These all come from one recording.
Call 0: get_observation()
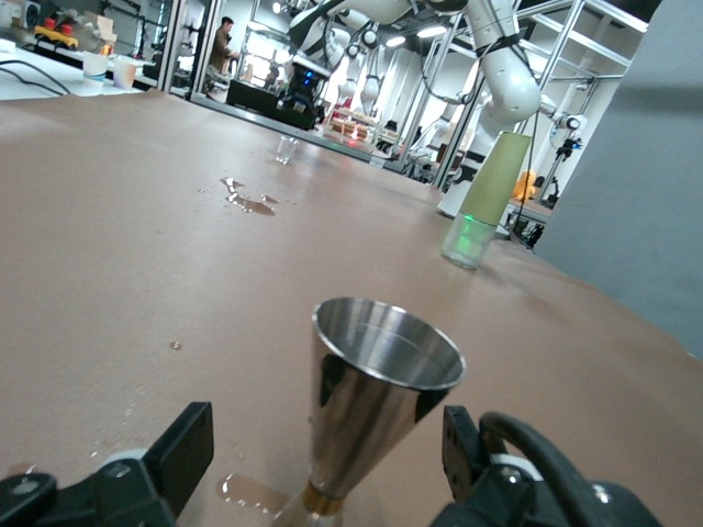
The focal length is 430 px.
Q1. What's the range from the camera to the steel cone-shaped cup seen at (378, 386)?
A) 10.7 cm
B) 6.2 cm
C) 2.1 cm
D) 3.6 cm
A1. A)

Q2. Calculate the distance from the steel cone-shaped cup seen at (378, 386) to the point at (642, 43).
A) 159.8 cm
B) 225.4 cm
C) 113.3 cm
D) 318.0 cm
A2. B)

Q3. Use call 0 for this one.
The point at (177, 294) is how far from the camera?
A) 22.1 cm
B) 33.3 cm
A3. B)

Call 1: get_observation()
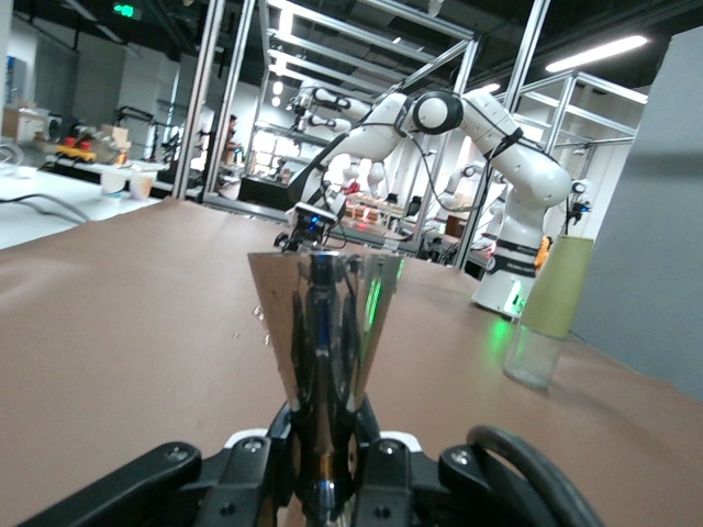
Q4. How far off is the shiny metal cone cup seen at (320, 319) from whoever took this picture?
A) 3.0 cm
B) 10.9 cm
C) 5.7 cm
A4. B)

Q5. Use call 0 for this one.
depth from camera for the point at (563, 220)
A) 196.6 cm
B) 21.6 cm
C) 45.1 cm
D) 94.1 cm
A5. A)

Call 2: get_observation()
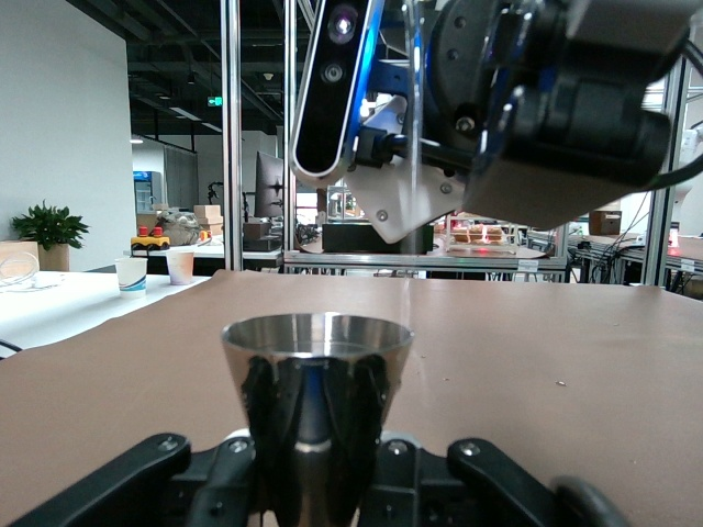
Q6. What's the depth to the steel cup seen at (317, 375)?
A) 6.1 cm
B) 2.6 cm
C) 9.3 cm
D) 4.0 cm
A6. C)

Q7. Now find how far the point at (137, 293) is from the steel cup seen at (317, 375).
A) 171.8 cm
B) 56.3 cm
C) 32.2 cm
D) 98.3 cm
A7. D)

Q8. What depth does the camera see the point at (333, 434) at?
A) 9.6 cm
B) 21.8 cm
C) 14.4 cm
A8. A)

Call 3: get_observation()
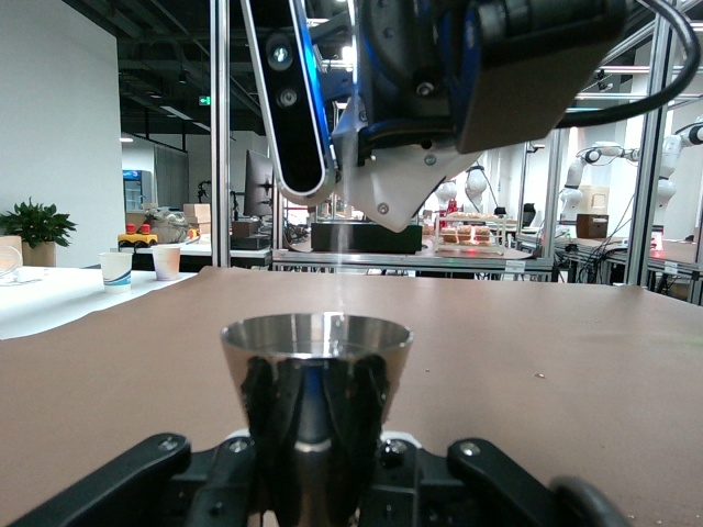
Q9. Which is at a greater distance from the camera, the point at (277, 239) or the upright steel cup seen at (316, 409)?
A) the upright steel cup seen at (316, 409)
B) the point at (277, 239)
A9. B)

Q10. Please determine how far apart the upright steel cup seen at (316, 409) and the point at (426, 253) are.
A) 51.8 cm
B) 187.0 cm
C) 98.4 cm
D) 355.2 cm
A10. B)

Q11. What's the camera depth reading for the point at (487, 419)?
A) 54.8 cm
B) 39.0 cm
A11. B)

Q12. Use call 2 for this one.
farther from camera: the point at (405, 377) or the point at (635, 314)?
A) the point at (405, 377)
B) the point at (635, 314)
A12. B)

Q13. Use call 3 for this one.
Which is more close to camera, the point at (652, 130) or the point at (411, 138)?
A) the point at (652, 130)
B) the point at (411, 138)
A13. B)

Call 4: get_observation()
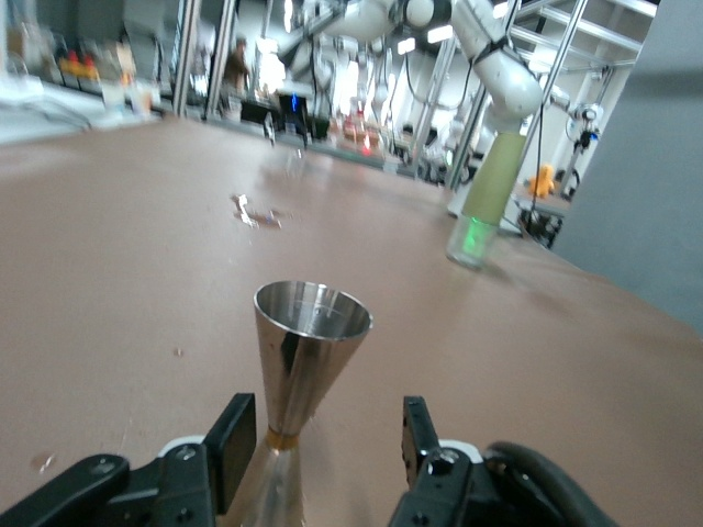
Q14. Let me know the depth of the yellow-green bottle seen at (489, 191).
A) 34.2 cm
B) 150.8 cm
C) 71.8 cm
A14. C)

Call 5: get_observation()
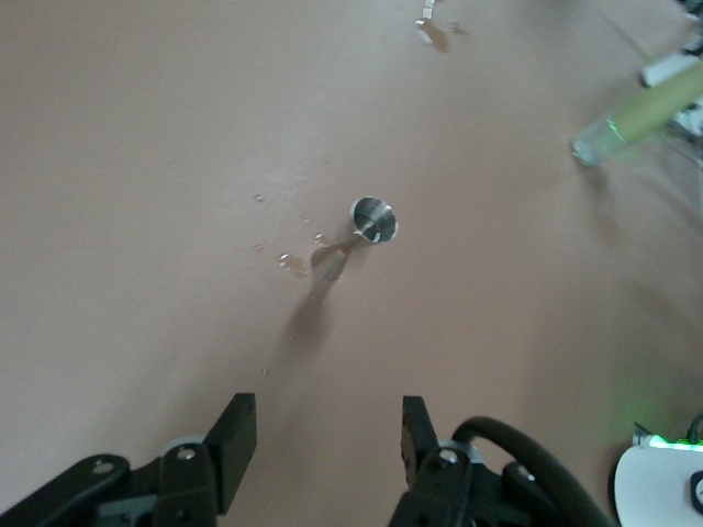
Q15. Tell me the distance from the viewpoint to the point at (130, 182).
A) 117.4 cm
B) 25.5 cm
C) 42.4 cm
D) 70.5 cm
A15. C)

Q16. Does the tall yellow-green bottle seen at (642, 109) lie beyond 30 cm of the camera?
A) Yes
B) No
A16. A)

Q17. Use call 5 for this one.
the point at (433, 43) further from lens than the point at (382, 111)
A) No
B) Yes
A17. B)

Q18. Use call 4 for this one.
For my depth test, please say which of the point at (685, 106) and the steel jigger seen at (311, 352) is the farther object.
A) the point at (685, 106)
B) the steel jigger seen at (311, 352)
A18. A)

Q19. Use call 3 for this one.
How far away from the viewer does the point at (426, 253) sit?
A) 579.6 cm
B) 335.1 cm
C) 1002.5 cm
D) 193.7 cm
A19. D)

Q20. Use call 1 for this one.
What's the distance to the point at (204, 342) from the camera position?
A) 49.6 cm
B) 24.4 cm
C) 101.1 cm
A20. A)

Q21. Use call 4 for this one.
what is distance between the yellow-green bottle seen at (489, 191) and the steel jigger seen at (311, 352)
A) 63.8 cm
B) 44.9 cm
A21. A)

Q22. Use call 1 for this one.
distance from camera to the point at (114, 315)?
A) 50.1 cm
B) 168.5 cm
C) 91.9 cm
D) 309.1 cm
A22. A)

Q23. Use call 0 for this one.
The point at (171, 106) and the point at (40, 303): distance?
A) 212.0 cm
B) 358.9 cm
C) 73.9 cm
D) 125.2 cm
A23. D)

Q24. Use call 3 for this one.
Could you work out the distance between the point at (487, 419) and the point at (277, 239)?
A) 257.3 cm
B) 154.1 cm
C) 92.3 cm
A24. B)

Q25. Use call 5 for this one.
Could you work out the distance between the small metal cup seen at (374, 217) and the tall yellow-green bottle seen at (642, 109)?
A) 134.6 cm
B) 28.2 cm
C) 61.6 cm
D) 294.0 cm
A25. C)

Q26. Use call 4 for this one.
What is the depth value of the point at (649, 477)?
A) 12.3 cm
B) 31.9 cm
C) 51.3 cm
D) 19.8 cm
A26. B)

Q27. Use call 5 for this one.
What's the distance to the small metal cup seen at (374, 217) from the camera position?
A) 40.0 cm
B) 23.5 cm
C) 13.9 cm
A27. A)

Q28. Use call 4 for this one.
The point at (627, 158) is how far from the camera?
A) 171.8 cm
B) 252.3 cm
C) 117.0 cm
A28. A)

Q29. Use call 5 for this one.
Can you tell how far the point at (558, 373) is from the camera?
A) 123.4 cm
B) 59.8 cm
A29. B)

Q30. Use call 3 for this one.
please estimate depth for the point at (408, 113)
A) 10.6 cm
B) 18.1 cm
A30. B)

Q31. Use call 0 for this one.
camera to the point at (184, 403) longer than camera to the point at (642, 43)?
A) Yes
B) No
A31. B)

